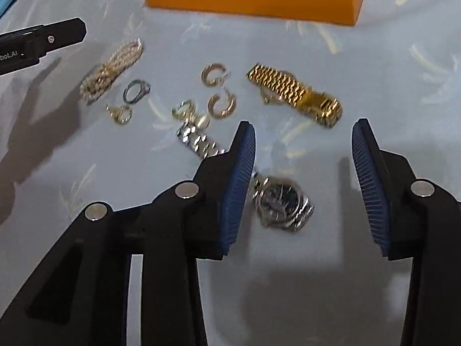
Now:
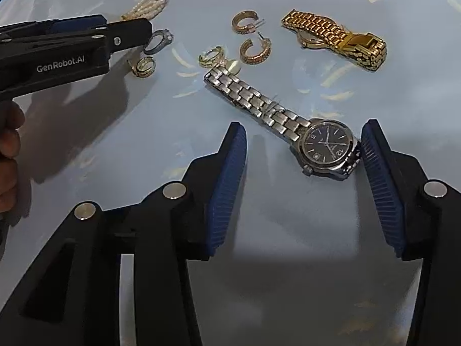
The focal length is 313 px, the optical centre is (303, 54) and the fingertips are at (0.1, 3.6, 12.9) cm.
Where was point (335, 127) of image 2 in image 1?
[288, 186]
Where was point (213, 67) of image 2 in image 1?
[184, 123]
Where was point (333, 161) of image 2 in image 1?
[285, 218]
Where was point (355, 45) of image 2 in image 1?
[310, 105]
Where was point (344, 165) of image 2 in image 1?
[294, 221]
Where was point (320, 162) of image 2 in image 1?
[274, 217]
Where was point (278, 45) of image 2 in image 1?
[243, 100]
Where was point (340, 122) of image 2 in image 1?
[294, 180]
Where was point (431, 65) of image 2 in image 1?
[385, 121]
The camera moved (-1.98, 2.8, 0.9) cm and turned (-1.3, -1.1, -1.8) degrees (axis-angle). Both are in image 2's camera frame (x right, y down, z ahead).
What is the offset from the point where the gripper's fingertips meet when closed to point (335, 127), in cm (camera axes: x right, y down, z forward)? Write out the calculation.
Same point in image 1: (288, 186)
Lens distortion: too large to triangulate
Depth by eye ≈ 13.1 cm
Right of the camera = (x − centre x) × depth ÷ focal length = (335 − 303) × 13.1 ÷ 313 = 1.3 cm
Down from the camera = (y − centre y) × depth ÷ focal length = (127 − 54) × 13.1 ÷ 313 = 3.1 cm
Offset = (right, down, depth) − fingertips = (1.3, 3.1, 13.1) − (0.1, 3.6, 12.9) = (1.2, -0.5, 0.2) cm
Between the fingers? yes
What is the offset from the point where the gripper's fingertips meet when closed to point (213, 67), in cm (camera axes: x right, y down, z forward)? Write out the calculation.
Same point in image 1: (184, 123)
Lens distortion: too large to triangulate
Depth by eye ≈ 17.4 cm
Right of the camera = (x − centre x) × depth ÷ focal length = (213 − 303) × 17.4 ÷ 313 = -5.0 cm
Down from the camera = (y − centre y) × depth ÷ focal length = (67 − 54) × 17.4 ÷ 313 = 0.7 cm
Offset = (right, down, depth) − fingertips = (-5.0, 0.7, 17.4) − (0.1, 3.6, 12.9) = (-5.1, -2.9, 4.5) cm
Between the fingers? no
